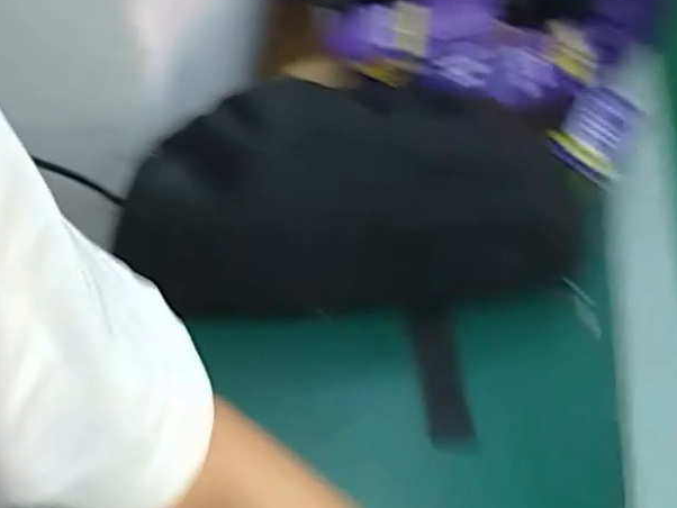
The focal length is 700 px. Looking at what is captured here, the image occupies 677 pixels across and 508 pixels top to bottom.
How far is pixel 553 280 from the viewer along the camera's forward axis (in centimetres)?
45.6

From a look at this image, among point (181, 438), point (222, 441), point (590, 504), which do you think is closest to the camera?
point (181, 438)

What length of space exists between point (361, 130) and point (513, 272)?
134mm

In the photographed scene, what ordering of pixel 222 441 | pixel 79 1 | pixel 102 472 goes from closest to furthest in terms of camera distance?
pixel 102 472 → pixel 222 441 → pixel 79 1

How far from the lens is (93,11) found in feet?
1.260

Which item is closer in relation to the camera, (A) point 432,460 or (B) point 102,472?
(B) point 102,472

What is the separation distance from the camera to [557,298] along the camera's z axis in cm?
45.7

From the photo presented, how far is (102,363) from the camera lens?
227 millimetres

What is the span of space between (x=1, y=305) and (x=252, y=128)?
0.221m

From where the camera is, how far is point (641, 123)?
0.530 m

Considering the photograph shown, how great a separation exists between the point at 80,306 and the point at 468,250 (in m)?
0.264

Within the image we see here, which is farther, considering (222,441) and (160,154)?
(160,154)

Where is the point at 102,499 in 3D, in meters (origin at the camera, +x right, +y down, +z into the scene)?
(-0.083, 0.086, 0.239)

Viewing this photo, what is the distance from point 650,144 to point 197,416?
404 mm

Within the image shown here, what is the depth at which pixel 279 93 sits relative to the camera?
40.2cm

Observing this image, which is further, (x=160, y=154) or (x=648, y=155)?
(x=648, y=155)

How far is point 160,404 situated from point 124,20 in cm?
23.9

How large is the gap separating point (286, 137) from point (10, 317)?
224mm

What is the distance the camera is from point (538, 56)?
1.590 feet

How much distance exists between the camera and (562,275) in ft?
1.493

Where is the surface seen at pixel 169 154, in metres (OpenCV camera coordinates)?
(-0.097, -0.057, 0.393)

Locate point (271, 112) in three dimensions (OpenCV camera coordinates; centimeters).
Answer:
(-3.8, -8.0, 39.4)

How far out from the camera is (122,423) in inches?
9.26
